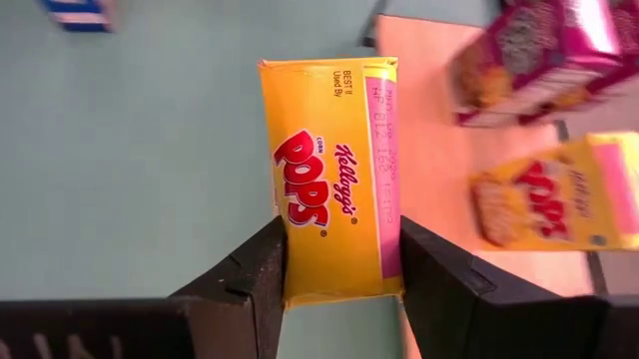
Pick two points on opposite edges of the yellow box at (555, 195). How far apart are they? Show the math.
Real size ≈ 7.1 cm
Edges: (555, 148), (555, 249)
Size in pixels = 249 - 148 = 101 px
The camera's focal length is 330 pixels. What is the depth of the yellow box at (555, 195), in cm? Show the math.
Depth = focal length · real size / size in pixels = 330 · 7.1 / 101 = 23.2 cm
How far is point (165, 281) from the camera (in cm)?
27.4
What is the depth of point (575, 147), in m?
0.208
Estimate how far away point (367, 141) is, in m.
0.086
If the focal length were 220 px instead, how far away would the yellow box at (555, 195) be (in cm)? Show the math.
Depth = focal length · real size / size in pixels = 220 · 7.1 / 101 = 15.5 cm
